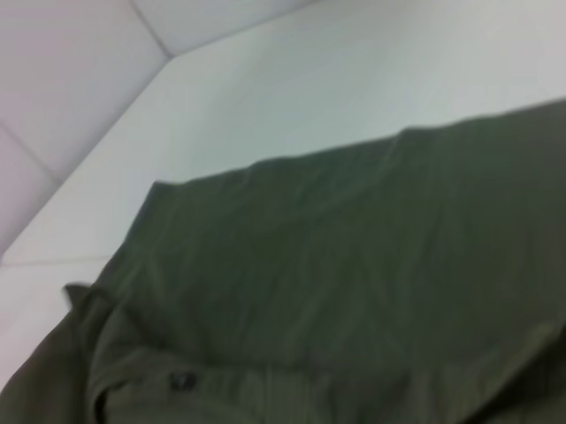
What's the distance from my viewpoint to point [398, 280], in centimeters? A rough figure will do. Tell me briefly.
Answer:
It's 40 centimeters away.
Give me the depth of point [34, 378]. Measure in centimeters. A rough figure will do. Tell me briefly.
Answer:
The camera is 53 centimeters from point [34, 378].
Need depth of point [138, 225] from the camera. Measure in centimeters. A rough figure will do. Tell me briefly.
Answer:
The depth is 67 centimeters.
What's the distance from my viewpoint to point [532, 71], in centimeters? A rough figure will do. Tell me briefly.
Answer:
51 centimeters or so.
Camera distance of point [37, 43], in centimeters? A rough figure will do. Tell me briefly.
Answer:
Close to 97 centimeters.
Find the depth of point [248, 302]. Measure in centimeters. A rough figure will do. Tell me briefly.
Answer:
About 46 centimeters.
